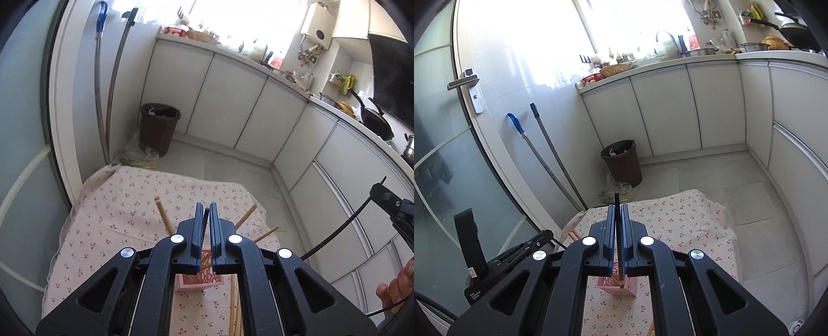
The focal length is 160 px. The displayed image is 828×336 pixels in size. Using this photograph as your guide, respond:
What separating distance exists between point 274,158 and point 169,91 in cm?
103.0

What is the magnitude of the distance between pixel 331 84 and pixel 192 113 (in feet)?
4.65

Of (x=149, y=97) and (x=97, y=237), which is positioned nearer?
(x=97, y=237)

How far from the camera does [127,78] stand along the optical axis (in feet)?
2.22

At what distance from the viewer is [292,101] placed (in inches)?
40.08

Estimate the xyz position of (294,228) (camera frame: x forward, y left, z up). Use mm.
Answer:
(907, -596, -405)

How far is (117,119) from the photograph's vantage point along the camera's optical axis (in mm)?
739

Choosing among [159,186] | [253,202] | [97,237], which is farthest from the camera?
[253,202]

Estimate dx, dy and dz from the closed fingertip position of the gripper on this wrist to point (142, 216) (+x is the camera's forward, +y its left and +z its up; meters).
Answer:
(0.245, 0.166, -0.088)

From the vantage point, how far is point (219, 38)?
1.18 meters

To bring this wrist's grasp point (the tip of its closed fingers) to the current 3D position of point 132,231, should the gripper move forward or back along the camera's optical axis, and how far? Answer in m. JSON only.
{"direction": "forward", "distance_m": 0.208}

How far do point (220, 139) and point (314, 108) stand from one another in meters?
0.79

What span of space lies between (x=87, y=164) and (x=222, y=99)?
0.92 meters

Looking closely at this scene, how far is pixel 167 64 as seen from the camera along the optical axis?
2.869 ft

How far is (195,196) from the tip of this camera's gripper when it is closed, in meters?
0.37

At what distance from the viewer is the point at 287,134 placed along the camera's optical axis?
1.19 m

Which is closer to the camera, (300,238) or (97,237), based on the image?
(97,237)

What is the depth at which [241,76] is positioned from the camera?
3.063ft

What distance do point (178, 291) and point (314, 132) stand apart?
3.812 feet

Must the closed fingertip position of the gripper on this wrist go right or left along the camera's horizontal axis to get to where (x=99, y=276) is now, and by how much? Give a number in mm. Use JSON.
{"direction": "left", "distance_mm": 47}

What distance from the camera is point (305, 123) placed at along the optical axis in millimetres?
1021

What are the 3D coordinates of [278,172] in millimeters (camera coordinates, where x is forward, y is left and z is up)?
(1284, -618, -33)

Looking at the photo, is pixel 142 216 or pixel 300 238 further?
pixel 300 238

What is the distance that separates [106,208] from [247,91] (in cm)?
106.3

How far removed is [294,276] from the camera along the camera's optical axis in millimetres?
48

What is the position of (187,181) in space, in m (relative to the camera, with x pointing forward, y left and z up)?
(0.535, 0.064, -0.042)

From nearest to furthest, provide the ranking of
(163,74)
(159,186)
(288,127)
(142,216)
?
(142,216) < (159,186) < (163,74) < (288,127)
